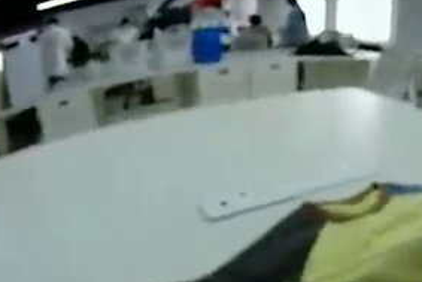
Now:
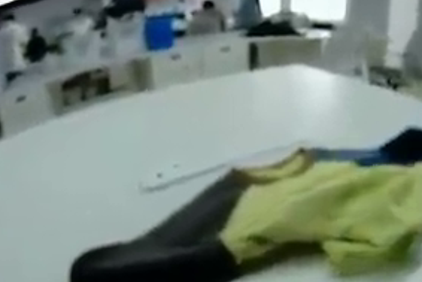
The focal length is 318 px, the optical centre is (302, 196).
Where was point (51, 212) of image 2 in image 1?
[99, 234]
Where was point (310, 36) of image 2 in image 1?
[358, 57]
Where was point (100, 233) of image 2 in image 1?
[159, 265]
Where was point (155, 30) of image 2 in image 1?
[203, 44]
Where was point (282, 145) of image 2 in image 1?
[352, 177]
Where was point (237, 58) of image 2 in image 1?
[286, 77]
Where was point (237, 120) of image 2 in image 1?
[301, 145]
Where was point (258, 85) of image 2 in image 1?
[319, 110]
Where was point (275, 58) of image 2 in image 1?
[323, 78]
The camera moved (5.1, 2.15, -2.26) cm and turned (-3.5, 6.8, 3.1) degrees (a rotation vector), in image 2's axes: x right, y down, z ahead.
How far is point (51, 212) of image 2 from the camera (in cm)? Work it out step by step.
Match in image 1: (99, 234)
Lens distortion: too large to triangulate
Estimated depth: about 34.0 cm
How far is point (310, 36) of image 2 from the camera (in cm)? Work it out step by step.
Match in image 1: (358, 57)
Lens distortion: too large to triangulate
Estimated depth: about 260.1 cm
